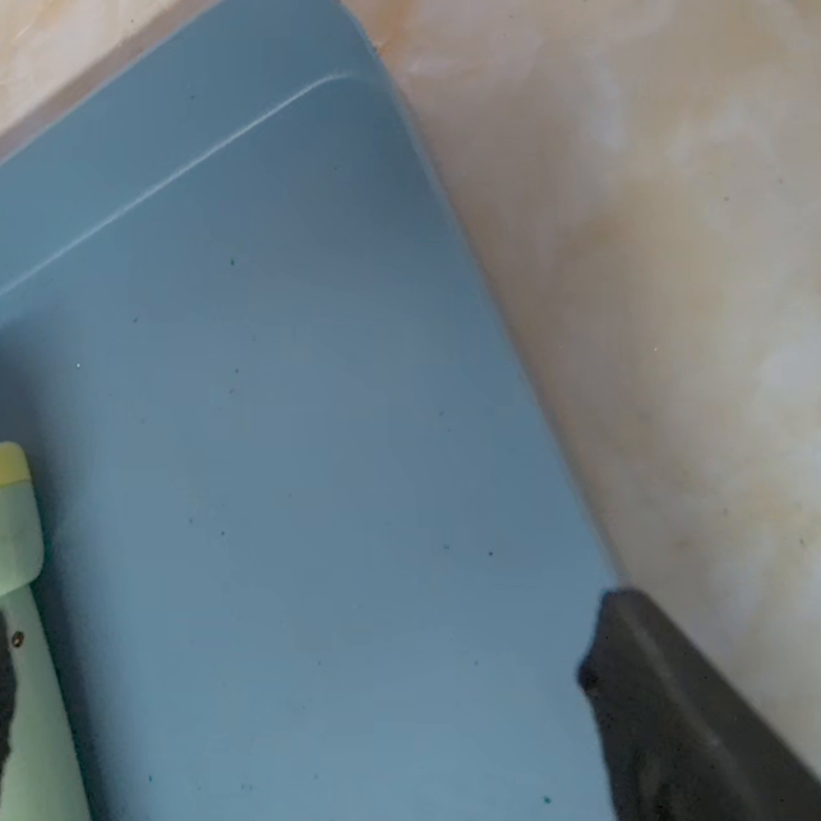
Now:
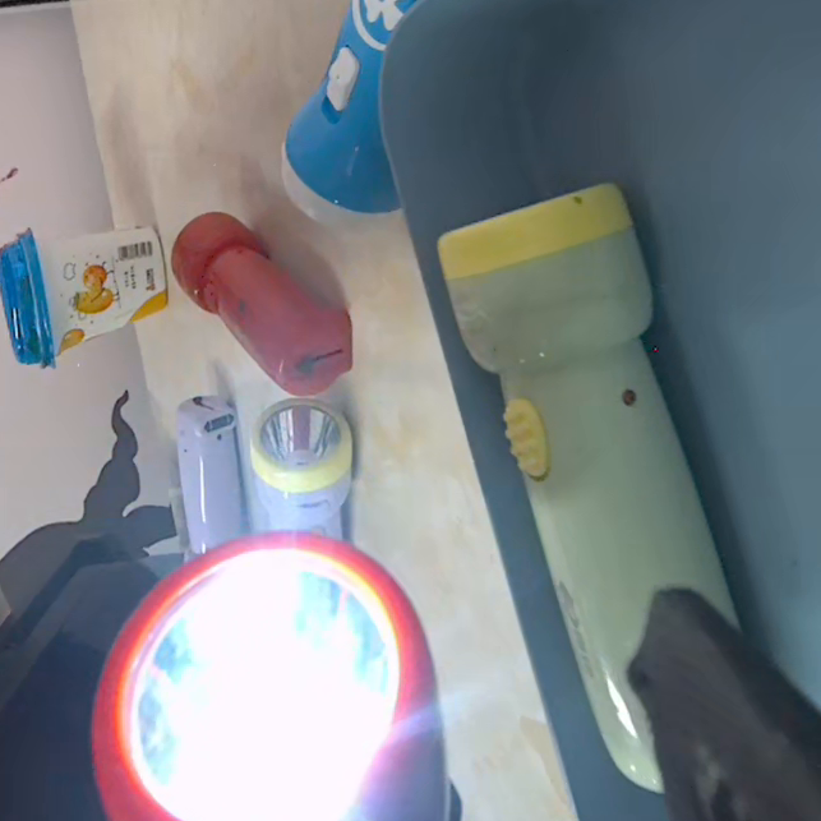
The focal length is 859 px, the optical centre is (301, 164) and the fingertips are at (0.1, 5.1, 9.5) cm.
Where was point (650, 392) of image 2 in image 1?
[36, 636]
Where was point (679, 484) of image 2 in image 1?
[58, 724]
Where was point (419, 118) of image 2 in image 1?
out of view
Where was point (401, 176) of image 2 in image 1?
out of view
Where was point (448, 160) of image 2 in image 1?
out of view
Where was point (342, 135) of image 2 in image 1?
out of view
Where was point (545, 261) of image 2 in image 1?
out of view
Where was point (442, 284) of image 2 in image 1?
out of view
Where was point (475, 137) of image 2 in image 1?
out of view
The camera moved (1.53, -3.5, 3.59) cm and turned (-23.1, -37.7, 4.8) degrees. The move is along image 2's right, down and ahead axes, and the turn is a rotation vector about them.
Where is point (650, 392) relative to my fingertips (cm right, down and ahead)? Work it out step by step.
In image 1: (36, 636)
Lens distortion: small, but non-square pixels can throw off triangulation
Depth ≈ 20.1 cm
Right of the camera ≈ 8.2 cm
Down from the camera ≈ 5.0 cm
Offset = (right, down, depth) - fingertips = (8.2, 5.0, 20.1) - (0.1, 5.1, 9.5) = (8.1, -0.1, 10.6) cm
If I closed now, would that point be between the fingertips? no
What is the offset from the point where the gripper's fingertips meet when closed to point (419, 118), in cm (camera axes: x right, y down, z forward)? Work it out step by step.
In image 1: out of view, so can't triangulate
Depth ≈ 24.1 cm
Right of the camera = (x - centre x) × depth / focal length = (419 - 301) × 24.1 / 859 = 3.3 cm
Down from the camera = (y - centre y) × depth / focal length = (118 - 164) × 24.1 / 859 = -1.3 cm
Offset = (right, down, depth) - fingertips = (3.3, -1.3, 24.1) - (0.1, 5.1, 9.5) = (3.2, -6.4, 14.6) cm
If I closed now, would that point be between the fingertips? no
